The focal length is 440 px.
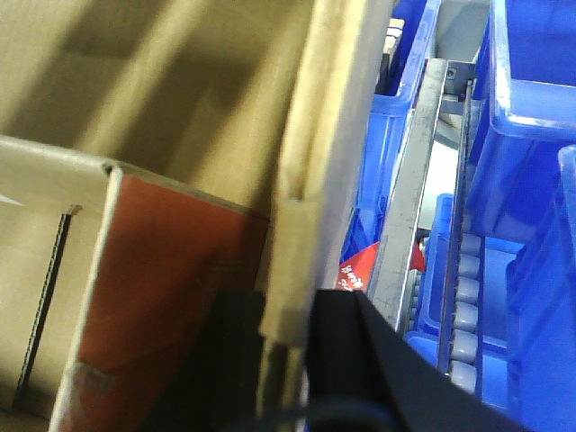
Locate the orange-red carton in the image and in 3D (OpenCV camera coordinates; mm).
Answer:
[162, 271], at (-38, 21, 137)

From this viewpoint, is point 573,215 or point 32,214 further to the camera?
point 573,215

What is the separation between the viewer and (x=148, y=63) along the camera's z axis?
286 millimetres

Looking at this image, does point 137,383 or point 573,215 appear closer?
point 137,383

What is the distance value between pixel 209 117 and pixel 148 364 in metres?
0.170

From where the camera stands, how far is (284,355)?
0.084m

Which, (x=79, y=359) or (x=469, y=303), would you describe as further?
(x=469, y=303)

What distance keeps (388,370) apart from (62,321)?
0.241m

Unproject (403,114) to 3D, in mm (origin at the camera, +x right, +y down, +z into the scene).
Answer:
(142, -107, 545)

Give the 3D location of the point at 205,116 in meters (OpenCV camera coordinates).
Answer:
(-0.051, -0.053, 0.276)

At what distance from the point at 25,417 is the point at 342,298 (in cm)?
24.1

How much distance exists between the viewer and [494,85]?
1.497 ft

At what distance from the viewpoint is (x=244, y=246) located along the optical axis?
7.80 inches

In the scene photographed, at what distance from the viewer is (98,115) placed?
28.6 cm

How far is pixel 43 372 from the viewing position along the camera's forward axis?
0.840ft

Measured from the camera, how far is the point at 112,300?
122mm

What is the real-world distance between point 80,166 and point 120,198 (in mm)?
22

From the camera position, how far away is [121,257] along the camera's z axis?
12.3 cm
